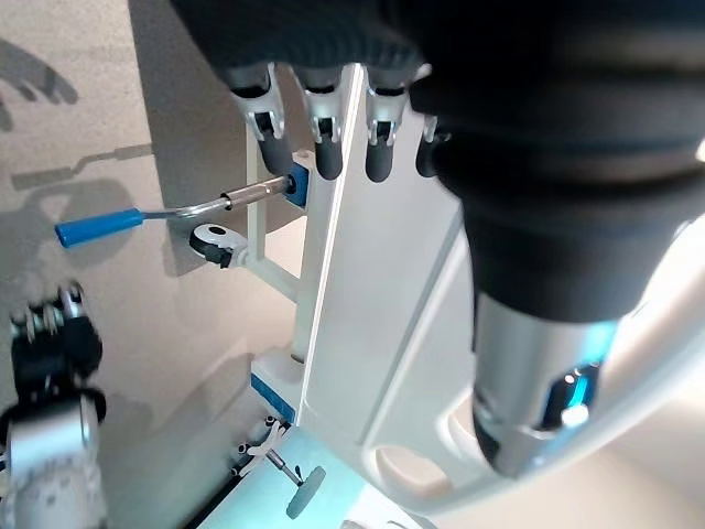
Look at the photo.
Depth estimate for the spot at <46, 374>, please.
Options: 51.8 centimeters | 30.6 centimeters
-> 30.6 centimeters
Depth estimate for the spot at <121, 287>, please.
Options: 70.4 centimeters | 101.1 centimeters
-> 70.4 centimeters
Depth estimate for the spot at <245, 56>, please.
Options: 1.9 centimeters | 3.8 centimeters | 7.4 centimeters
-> 7.4 centimeters
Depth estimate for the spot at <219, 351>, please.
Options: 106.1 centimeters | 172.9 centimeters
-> 106.1 centimeters
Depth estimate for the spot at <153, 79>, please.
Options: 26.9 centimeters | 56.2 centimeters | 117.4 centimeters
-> 56.2 centimeters
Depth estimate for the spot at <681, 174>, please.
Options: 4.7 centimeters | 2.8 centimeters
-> 4.7 centimeters
